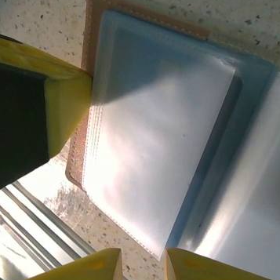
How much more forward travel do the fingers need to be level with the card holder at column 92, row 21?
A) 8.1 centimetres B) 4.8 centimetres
A

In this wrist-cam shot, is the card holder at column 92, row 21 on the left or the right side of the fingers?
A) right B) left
B

